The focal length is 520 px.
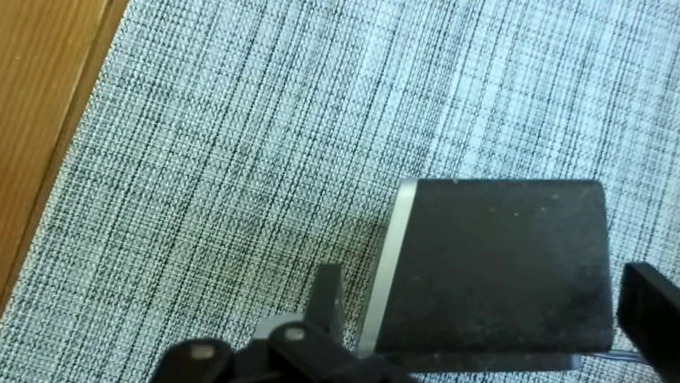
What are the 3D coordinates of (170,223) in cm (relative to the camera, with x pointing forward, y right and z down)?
(26.3, -8.3, 1.6)

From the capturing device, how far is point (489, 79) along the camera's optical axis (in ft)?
0.88

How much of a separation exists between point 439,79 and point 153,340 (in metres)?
0.19

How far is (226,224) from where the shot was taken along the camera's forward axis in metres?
0.26

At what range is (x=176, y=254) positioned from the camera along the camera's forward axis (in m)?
0.26

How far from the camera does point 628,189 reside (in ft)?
0.85

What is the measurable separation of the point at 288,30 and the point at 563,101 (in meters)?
0.15

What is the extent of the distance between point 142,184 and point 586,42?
0.790 ft

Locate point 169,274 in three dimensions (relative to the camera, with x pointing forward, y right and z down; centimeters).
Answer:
(26.0, -8.3, 4.1)

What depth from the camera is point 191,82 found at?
0.27 meters

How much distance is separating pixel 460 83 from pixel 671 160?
0.390 ft

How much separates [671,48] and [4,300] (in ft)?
1.20

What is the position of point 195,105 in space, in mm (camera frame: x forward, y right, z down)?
(271, -72, -43)

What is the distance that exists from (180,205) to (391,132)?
0.366 feet

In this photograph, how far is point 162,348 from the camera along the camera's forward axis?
0.838ft

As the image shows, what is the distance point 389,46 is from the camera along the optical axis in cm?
27.1

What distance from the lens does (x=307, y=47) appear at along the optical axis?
27.3 centimetres

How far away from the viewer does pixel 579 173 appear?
25.9 centimetres
